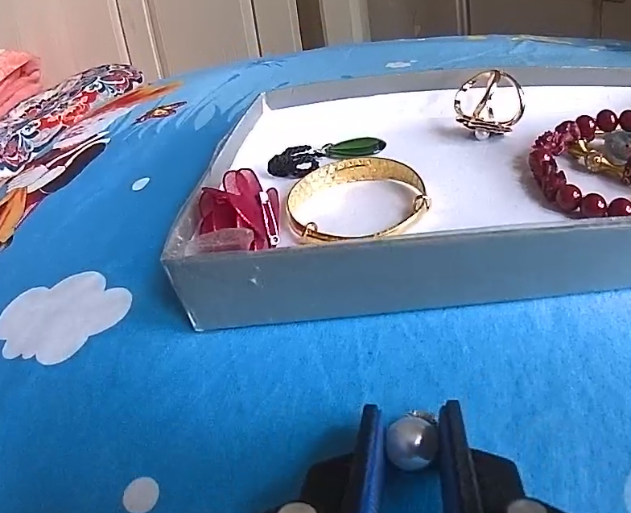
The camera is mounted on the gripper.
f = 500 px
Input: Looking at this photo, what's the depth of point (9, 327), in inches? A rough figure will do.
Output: 8 inches
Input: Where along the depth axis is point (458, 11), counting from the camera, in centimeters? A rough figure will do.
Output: 69 centimeters
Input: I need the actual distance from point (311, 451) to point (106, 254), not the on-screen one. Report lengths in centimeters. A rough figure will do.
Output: 17 centimeters
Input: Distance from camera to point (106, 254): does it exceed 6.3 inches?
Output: yes
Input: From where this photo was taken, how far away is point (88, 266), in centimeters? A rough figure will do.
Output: 24 centimeters
